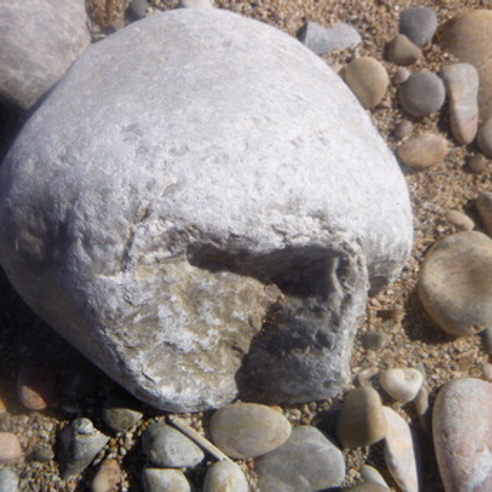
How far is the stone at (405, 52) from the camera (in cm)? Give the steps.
Edges: (389, 41), (414, 63)
Actual size ≈ 3.6 cm
Size in the image = √((414 - 389)² + (63 - 41)²) = 33 px
Focal length ≈ 470 px
Distance = focal length × actual size / size in the image = 470 × 3.6 / 33 = 51.3 cm
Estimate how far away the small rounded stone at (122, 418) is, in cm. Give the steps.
Edges: (102, 418), (142, 418)
Actual size ≈ 3.0 cm
Size in the image = 142 - 102 = 40 px
Distance = focal length × actual size / size in the image = 470 × 3.0 / 40 = 35.2 cm
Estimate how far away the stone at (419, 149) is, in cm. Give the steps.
Edges: (396, 151), (448, 151)
Actual size ≈ 5.0 cm
Size in the image = 448 - 396 = 52 px
Distance = focal length × actual size / size in the image = 470 × 5.0 / 52 = 45.2 cm
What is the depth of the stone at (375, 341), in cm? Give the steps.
Edges: (360, 340), (389, 340)
Actual size ≈ 2.3 cm
Size in the image = 389 - 360 = 29 px
Distance = focal length × actual size / size in the image = 470 × 2.3 / 29 = 37.3 cm
